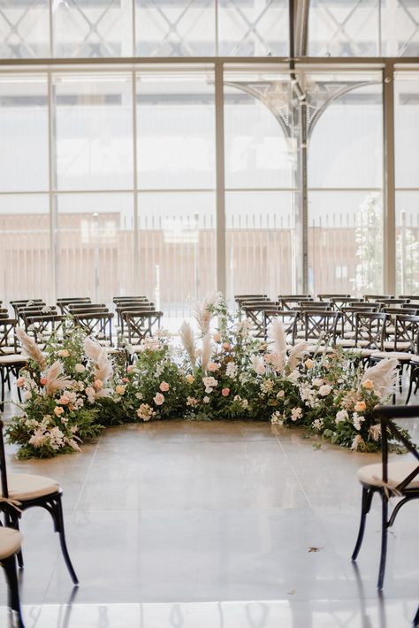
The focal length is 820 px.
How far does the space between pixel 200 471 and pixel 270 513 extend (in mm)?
986

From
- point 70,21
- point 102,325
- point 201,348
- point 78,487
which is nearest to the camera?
point 78,487

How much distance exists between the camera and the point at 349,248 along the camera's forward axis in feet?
46.7

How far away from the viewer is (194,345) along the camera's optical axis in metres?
7.01

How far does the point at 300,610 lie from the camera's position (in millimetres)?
3107

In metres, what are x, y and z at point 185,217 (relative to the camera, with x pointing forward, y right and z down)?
(14.02, -0.41, -1.65)

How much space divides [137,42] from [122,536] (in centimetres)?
1141

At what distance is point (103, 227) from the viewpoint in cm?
1400

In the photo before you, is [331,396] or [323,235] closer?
[331,396]

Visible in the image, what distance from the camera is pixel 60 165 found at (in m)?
13.9

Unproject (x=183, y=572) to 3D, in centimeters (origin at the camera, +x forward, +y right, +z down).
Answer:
(351, -11, 110)

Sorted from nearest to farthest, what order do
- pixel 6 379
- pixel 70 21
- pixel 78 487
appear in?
pixel 78 487 < pixel 6 379 < pixel 70 21

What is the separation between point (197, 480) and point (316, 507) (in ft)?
2.89

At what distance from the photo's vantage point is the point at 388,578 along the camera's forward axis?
3.42 meters

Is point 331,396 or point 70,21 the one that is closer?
point 331,396

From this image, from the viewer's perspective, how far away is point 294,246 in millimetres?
14188

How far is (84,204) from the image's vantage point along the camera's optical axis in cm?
1391

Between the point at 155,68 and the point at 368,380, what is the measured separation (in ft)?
31.9

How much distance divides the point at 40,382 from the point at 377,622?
3.50 m

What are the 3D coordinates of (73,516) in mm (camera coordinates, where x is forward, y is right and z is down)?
(4285, -706, 1056)

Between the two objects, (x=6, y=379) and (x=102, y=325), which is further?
(x=102, y=325)

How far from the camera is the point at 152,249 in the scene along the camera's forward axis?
14.0 metres

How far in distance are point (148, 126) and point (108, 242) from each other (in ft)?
6.87
